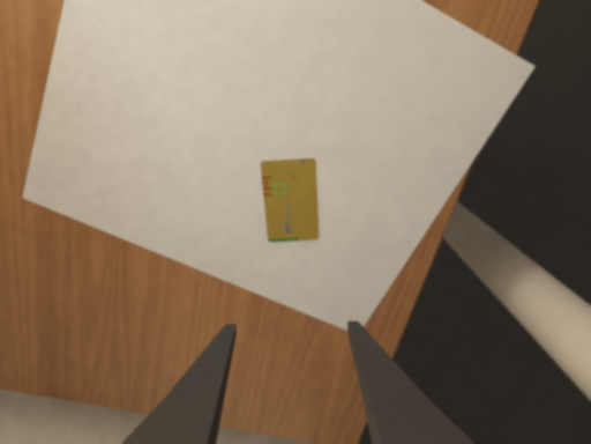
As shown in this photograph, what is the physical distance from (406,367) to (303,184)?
1.495m

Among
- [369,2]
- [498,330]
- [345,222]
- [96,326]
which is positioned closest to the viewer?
[369,2]

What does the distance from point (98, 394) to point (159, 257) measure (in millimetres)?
221

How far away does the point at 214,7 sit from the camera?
0.309 meters

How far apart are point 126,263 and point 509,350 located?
1.687m

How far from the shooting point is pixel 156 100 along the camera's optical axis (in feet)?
1.102

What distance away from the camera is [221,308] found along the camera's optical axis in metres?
0.418

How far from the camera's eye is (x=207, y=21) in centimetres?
31.2

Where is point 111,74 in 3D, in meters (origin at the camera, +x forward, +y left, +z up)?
(0.328, 0.165, 0.132)

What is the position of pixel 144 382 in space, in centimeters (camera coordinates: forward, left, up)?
(45.8, 18.8, -20.0)

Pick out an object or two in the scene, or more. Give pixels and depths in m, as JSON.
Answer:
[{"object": "card", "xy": [290, 199], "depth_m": 0.369}]

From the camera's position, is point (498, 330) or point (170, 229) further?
point (498, 330)

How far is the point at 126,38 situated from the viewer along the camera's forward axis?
31.8cm

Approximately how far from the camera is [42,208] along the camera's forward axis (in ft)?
1.233

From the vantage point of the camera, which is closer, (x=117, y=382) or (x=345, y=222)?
(x=345, y=222)

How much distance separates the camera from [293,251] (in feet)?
1.281

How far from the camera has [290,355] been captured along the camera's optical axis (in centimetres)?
44.1

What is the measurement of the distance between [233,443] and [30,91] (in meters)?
0.628
